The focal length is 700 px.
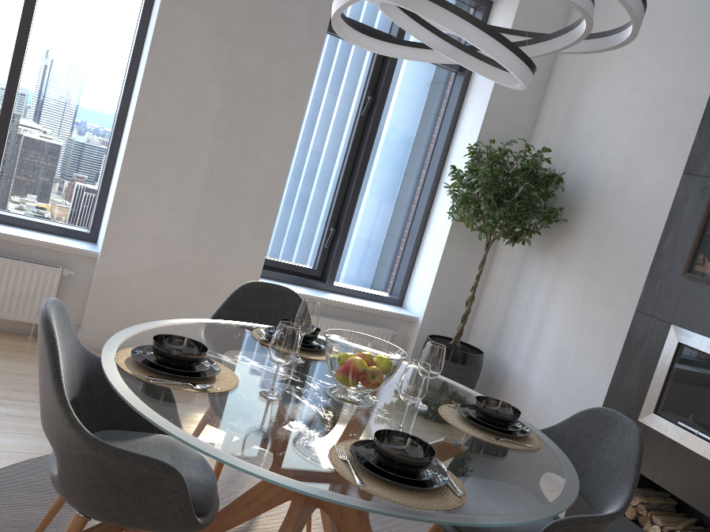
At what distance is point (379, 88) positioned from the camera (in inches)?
200

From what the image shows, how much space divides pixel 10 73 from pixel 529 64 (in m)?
3.35

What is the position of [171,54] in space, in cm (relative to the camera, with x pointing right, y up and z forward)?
(-107, 123, 413)

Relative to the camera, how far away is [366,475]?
1.66 meters

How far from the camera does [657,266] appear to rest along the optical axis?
356cm

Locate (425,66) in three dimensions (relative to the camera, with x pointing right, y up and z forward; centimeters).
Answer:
(53, 149, 528)

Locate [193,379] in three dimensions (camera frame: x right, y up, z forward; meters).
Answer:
(-0.45, -0.31, 1.94)

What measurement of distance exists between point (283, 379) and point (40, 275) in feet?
8.31

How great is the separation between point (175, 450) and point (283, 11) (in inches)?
119

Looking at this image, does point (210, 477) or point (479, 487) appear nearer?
point (479, 487)

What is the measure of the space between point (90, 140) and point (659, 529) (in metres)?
3.91

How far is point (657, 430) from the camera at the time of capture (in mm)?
3346

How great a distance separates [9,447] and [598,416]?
2362 mm

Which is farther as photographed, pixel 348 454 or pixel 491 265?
pixel 491 265

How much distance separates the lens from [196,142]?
4.29m

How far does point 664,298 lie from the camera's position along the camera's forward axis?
137 inches

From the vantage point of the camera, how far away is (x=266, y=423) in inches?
71.5

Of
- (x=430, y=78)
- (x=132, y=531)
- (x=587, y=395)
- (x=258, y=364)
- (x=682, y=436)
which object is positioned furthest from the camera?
(x=430, y=78)

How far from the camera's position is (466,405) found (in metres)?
2.45

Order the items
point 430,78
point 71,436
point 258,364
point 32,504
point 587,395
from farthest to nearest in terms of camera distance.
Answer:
1. point 430,78
2. point 587,395
3. point 32,504
4. point 258,364
5. point 71,436

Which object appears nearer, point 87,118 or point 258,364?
point 258,364

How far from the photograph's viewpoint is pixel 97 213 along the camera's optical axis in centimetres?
448

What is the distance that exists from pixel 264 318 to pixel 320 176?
219 centimetres
